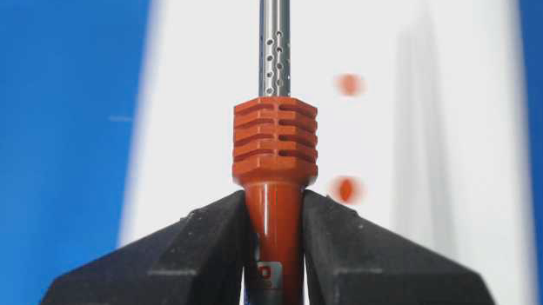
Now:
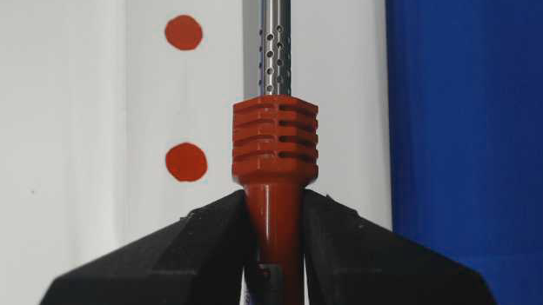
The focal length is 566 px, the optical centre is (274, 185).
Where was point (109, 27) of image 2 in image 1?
hidden
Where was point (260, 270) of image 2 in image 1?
moved
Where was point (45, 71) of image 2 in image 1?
hidden
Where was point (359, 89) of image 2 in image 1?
[521, 236]
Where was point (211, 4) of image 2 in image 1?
[380, 158]
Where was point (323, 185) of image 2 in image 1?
out of view
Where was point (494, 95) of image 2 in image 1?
out of view
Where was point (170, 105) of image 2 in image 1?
hidden
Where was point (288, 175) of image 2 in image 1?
moved
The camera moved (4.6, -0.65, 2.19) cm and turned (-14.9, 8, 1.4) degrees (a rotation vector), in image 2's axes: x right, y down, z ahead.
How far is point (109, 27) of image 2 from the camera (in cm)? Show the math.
Match in image 1: hidden, so can't triangulate
Depth by eye ≈ 27.6 cm
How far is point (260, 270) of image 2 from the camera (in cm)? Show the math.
Match in image 1: it moved, so can't triangulate
Depth by eye ≈ 14.7 cm
